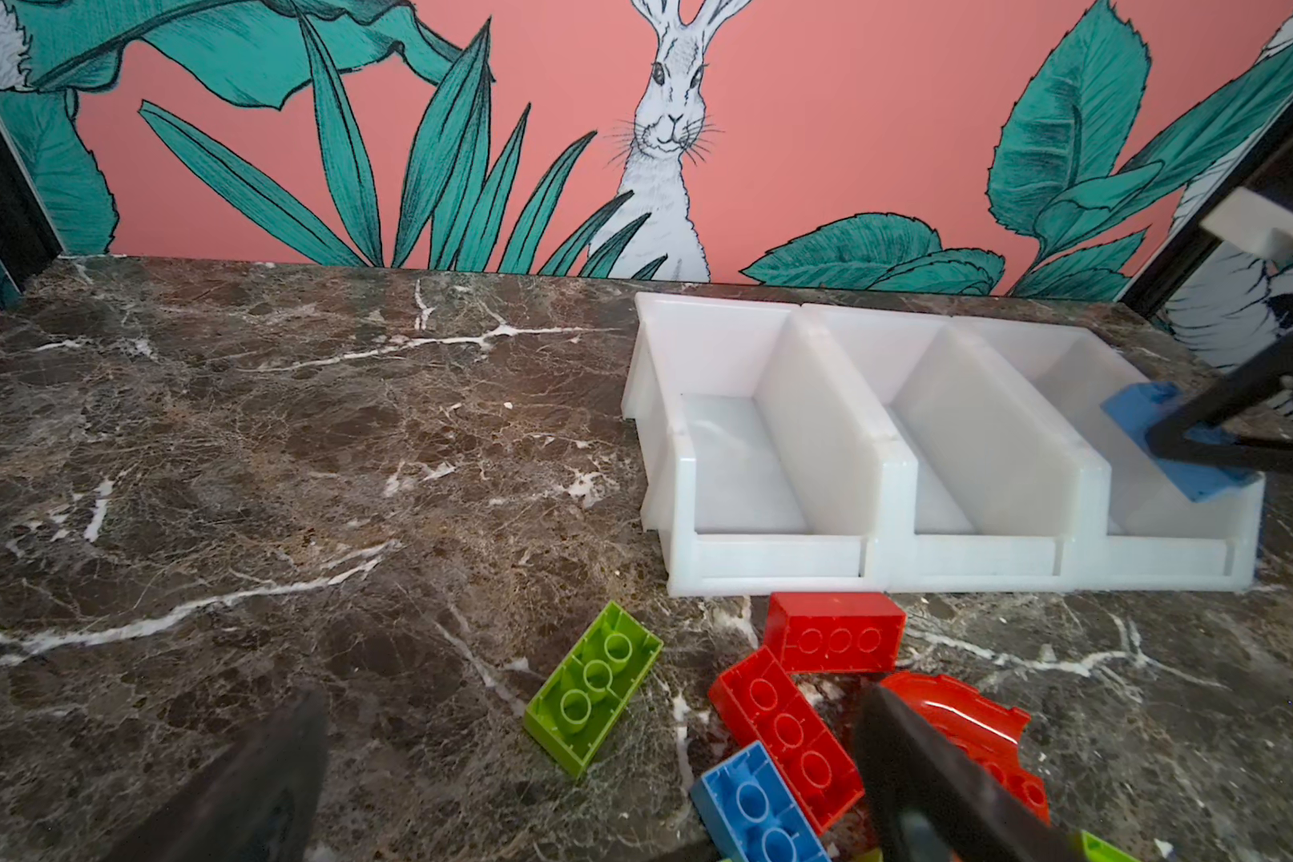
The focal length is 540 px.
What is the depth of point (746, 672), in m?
0.258
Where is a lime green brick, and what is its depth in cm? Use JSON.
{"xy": [592, 684], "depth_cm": 24.9}
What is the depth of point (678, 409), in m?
0.287
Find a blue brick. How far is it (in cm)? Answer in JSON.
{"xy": [757, 824], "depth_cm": 21.7}
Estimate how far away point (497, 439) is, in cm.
36.3
